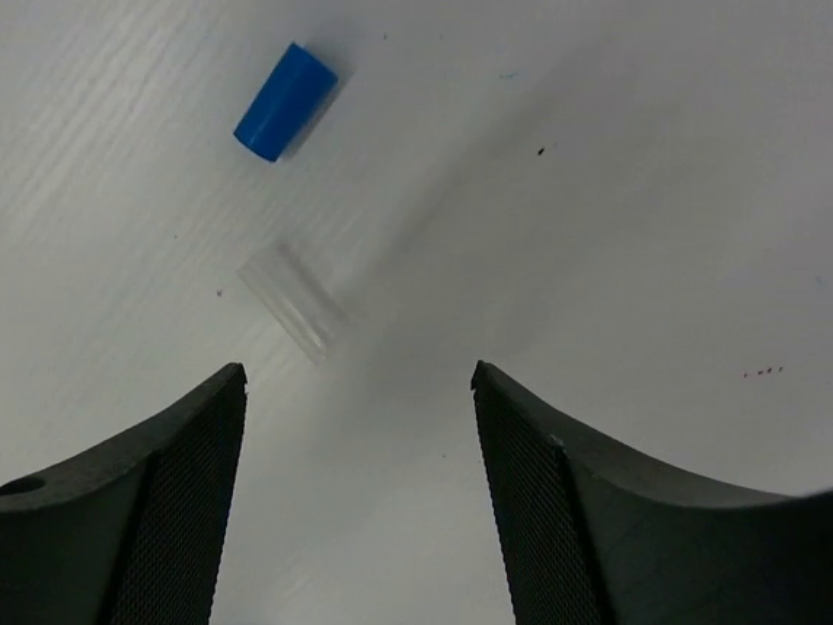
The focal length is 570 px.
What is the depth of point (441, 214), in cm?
18.1
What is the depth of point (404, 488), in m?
0.22
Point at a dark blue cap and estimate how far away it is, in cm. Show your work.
Pixel: (300, 82)
Edge pixels: (251, 148), (316, 59)
Span in pixels = sqrt((316 - 251)**2 + (148 - 59)**2) = 110 px
Physical span ~ 3.1 cm
Distance = focal length * physical span / span in pixels = 570 * 3.1 / 110 = 16.1 cm
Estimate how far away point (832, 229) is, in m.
0.18
